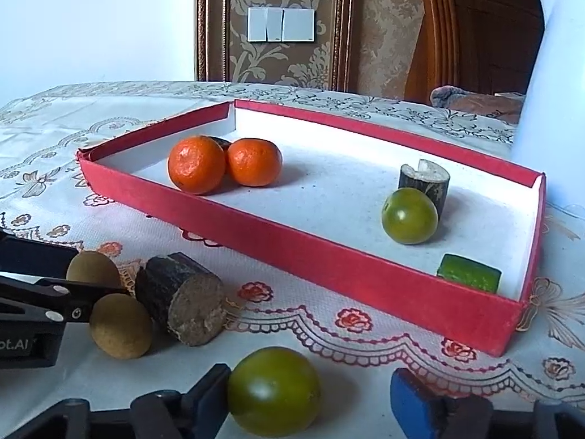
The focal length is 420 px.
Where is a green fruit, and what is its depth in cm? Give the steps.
Position in the image: (273, 388)
Edge pixels: (227, 392), (320, 392)
Span in pixels = 320 - 227 = 93 px
Physical span ≈ 2.8 cm
Distance from the camera = focal length · physical span / span in pixels = 420 · 2.8 / 93 = 12.6 cm
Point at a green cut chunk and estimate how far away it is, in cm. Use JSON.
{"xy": [458, 270], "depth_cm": 19.0}
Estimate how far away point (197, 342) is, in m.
0.182
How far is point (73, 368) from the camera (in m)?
0.165
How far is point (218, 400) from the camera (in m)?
0.119
